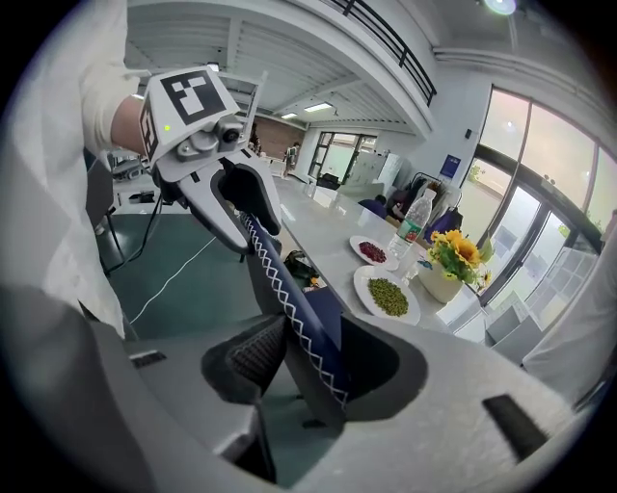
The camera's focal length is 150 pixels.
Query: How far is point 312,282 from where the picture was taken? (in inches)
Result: Around 46.4 in.
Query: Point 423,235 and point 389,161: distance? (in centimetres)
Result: My estimate is 178.6 cm.
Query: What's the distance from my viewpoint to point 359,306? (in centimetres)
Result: Around 22.5 cm.
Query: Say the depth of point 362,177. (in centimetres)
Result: I'd say 340.9 cm.
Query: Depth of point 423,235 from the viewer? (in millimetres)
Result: Depth: 2363 mm.
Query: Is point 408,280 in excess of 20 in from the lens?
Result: No.
